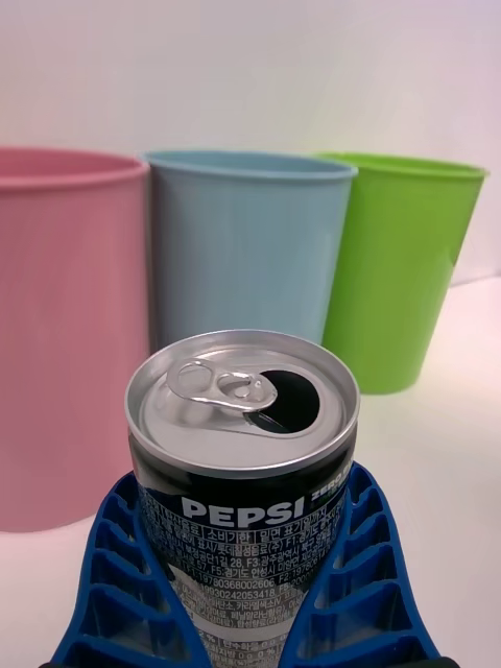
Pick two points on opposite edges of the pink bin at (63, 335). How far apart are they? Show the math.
True size ≈ 26.1 cm
Edge pixels: (74, 151), (74, 522)
Apparent size = 522 - 151 = 371 px
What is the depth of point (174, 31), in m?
0.327
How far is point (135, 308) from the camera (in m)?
0.260
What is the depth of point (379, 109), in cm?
46.2
